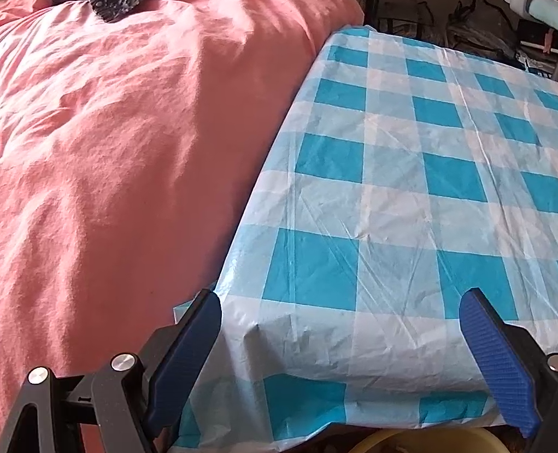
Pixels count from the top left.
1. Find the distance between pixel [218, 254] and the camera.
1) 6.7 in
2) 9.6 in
2)
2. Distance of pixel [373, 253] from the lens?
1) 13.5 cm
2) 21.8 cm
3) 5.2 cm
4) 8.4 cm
2)
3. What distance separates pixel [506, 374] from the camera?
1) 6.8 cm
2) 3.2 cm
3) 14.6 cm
1)
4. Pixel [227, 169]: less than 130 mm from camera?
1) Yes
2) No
2)
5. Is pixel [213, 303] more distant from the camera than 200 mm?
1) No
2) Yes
1)
